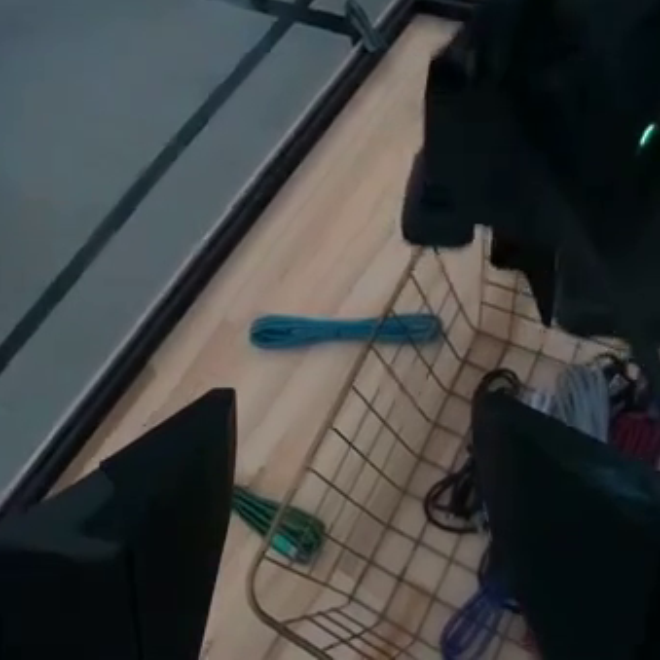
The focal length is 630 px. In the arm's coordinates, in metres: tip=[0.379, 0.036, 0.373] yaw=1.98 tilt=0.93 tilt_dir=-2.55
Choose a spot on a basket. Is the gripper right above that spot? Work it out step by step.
Basket: pixel (361, 602)
Going straight down, the gripper lands at: (451, 633)
Offset right in the picture ≈ -0.061 m
Offset up in the picture ≈ 0.022 m
Picture right, in the arm's axes = (cos(yaw), sin(yaw)) = (cos(1.98), sin(1.98)) = (-0.398, 0.917)
Picture up, in the arm's axes = (-sin(yaw), cos(yaw)) = (-0.917, -0.398)
Move = offset right × picture right + offset up × picture up = -0.061 × (-0.398, 0.917) + 0.022 × (-0.917, -0.398) = (0.004, -0.065) m
New position = tip + move = (0.379, 0.036) + (0.004, -0.065) = (0.383, -0.029) m
Length of the move = √(0.004² + (-0.065)²) = 0.065 m
Lined up (within 0.02 m)? 0.065 ≥ 0.02, so no
